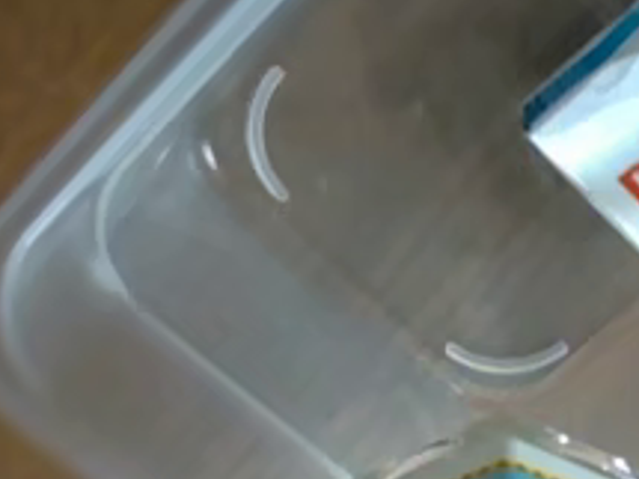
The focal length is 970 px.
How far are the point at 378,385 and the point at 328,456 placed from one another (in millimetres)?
26

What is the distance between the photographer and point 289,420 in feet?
0.84

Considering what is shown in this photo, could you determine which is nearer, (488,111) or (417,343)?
(488,111)

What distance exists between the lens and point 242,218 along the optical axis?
24.0 cm

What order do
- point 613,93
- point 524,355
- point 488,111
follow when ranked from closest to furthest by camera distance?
1. point 613,93
2. point 488,111
3. point 524,355

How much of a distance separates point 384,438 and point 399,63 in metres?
0.10

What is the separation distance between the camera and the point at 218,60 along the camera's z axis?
0.744 feet

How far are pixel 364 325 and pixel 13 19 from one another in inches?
4.14

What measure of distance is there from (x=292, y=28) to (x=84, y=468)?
0.13m

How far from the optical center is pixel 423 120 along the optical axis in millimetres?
226

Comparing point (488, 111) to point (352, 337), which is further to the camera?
point (352, 337)

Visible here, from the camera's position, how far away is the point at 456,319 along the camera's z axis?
243mm

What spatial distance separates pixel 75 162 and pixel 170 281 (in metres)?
0.04

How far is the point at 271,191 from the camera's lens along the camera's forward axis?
0.775ft

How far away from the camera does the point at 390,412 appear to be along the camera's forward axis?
0.836 ft

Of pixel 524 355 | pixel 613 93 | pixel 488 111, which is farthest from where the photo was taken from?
pixel 524 355

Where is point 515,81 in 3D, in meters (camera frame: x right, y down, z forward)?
(0.045, -0.036, 0.220)

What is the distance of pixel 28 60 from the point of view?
0.23 m

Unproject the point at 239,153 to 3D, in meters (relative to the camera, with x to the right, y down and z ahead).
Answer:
(-0.017, -0.020, 0.234)

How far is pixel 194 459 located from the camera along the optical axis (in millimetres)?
264

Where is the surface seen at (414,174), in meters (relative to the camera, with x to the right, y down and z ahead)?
(0.023, -0.016, 0.231)

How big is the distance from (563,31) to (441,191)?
0.05 m

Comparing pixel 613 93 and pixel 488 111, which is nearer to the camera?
pixel 613 93
